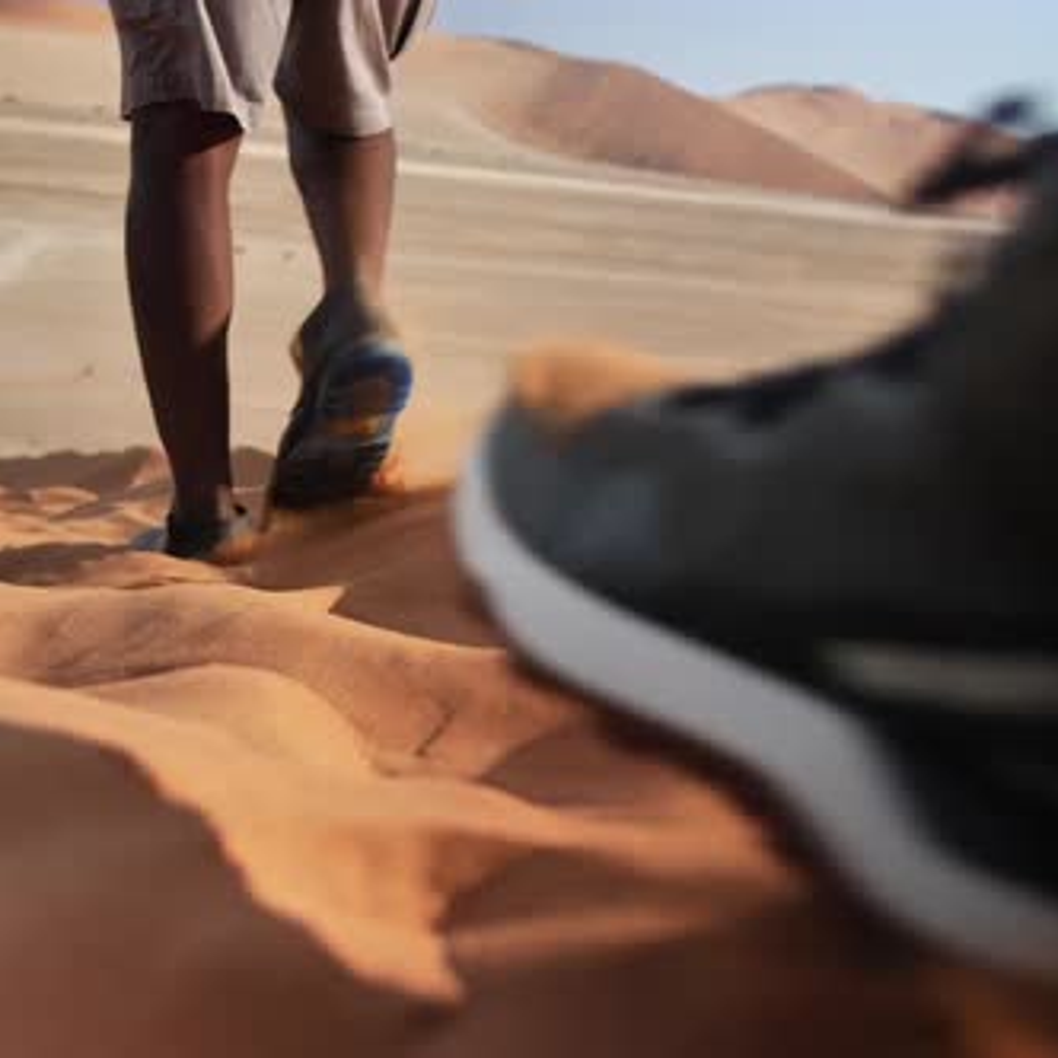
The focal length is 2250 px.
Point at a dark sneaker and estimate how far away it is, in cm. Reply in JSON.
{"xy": [342, 409], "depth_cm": 255.0}
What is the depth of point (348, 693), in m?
2.050
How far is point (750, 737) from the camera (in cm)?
151.7
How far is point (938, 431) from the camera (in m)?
1.483
